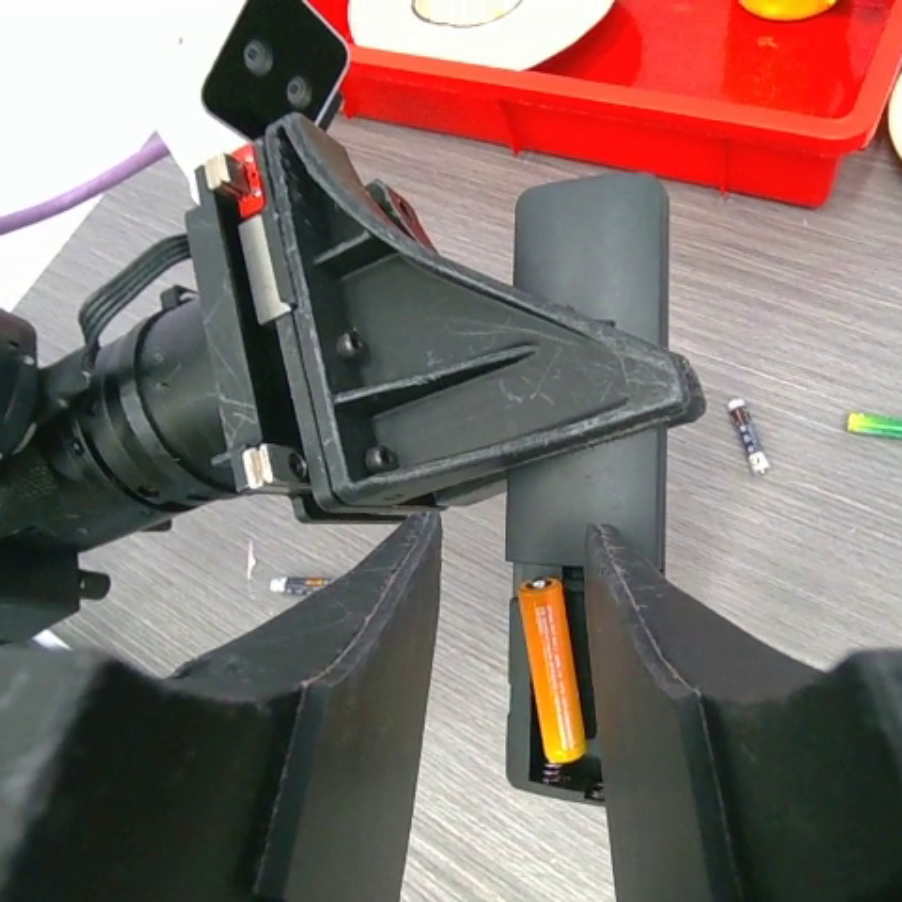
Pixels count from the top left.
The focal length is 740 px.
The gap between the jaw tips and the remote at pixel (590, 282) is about seven centimetres.
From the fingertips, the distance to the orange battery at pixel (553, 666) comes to four centimetres.
